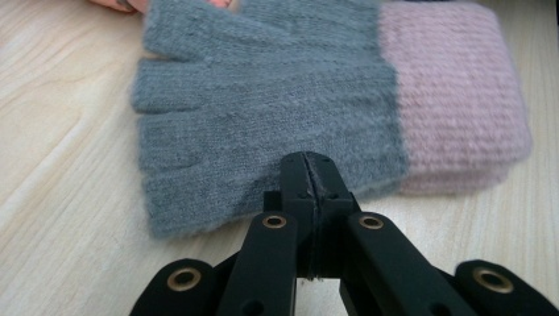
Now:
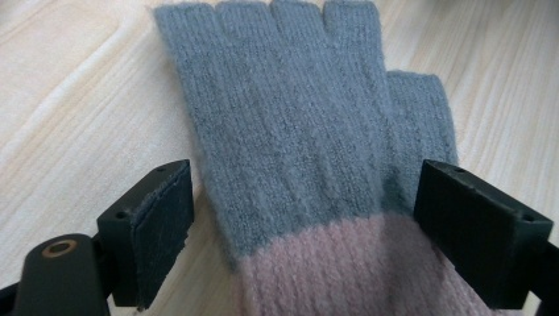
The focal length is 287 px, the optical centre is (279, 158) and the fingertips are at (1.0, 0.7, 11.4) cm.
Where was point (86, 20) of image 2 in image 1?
[46, 115]
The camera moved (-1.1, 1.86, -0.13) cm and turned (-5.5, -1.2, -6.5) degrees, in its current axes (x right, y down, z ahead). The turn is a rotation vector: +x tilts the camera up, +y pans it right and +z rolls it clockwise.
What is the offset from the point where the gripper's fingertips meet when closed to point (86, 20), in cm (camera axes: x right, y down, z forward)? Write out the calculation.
Same point in image 1: (46, 115)
Lens distortion: small
Without the rotation = (46, 115) rotated by (5.5, 1.2, 6.5) degrees = (58, 61)
Parallax in y = 61 - 20 = 41 px
Pixels from centre = 61 - 158 = -97 px
Depth = (focal length · move down - pixels from centre · move ahead) / parallax = (287 · 1.86 - (-97) · (-0.13)) / 41 = (533.82 - 12.61) / 41 = 521.21 / 41 = 12.7 cm
Right of the camera ≈ -8.7 cm
Down from the camera ≈ -6.2 cm
From the fingertips = (right, down, depth) - fingertips = (-8.7, -6.2, 12.7) - (1.0, 0.7, 11.4) = (-9.7, -6.9, 1.3) cm
Is that point where the fingertips would close? no
